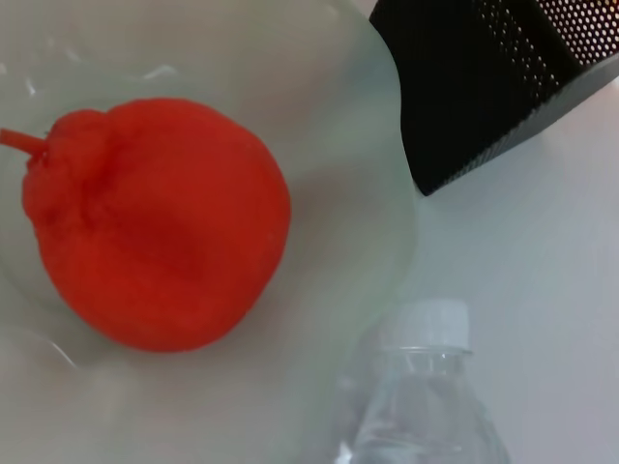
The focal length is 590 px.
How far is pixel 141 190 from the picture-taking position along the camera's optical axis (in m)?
0.181

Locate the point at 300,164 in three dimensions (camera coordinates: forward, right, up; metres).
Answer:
(0.235, -0.001, 0.028)

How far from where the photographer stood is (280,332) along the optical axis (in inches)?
8.94

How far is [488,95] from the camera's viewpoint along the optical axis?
19.6 cm

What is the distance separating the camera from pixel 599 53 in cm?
16.4

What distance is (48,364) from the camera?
21.9 centimetres

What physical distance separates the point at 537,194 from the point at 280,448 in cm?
16.1

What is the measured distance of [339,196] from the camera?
220mm

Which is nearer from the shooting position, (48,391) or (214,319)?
(214,319)

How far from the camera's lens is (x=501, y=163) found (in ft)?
0.905

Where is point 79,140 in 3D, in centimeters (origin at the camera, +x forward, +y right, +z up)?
(18.5, -7.0, 2.9)

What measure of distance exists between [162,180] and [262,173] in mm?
32

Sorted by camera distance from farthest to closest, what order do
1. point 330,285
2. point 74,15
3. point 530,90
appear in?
point 74,15 → point 330,285 → point 530,90

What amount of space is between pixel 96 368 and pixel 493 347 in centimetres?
16.0

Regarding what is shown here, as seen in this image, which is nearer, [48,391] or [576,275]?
[48,391]

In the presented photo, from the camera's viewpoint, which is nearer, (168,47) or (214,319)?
(214,319)

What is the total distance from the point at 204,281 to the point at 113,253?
0.030 m

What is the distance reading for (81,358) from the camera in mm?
221

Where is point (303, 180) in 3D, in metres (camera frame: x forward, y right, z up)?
(0.233, 0.000, 0.022)

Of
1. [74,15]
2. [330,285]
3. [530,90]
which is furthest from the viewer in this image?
[74,15]

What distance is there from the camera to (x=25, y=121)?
0.789 feet

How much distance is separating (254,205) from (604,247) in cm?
17.7

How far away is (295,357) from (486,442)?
3.31 inches
